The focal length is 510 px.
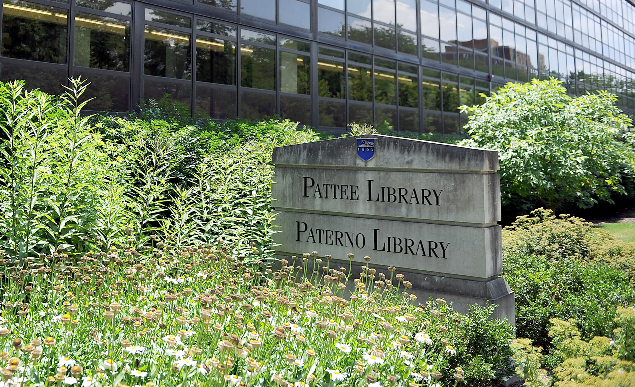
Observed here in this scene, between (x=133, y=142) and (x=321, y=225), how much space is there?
134 inches

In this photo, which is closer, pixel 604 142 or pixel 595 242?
pixel 595 242

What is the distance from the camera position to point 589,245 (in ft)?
22.5

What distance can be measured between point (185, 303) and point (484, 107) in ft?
35.5

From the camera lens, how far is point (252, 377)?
2500mm

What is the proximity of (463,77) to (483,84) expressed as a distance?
172 centimetres

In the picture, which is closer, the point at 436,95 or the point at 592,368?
the point at 592,368

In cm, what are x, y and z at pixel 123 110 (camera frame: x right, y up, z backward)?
(-466, 199, -1225)

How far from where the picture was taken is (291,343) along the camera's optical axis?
9.98ft

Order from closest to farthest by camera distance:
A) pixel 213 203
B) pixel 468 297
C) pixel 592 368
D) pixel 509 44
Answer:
pixel 592 368, pixel 468 297, pixel 213 203, pixel 509 44

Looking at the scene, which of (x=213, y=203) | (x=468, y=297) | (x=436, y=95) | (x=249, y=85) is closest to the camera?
(x=468, y=297)

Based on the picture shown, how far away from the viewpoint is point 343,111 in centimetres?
1708

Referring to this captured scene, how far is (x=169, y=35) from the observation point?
1311 centimetres

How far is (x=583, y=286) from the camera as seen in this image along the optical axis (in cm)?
523

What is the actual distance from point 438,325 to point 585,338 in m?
1.18

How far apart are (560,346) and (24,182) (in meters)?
4.88

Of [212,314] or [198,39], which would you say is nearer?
[212,314]

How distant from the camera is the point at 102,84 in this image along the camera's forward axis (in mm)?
11977

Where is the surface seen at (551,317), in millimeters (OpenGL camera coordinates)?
(2198, -1166, -4789)

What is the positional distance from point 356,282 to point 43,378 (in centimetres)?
282

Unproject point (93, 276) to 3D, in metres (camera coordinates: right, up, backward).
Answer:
(-1.59, -0.59, -3.63)

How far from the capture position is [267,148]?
838cm

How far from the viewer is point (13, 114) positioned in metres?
5.08
